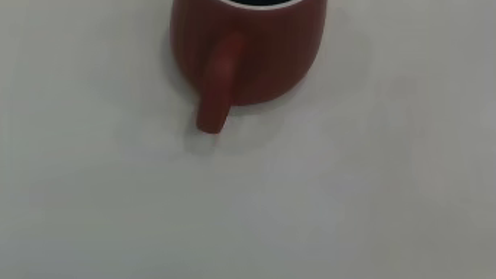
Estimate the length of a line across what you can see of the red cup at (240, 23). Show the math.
Physical span ≈ 9.4 cm
Edge pixels: (170, 23), (324, 23)
Apparent span = 324 − 170 = 154 px
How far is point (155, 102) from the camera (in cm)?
57.2
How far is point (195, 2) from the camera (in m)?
0.518
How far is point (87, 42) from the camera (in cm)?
59.5
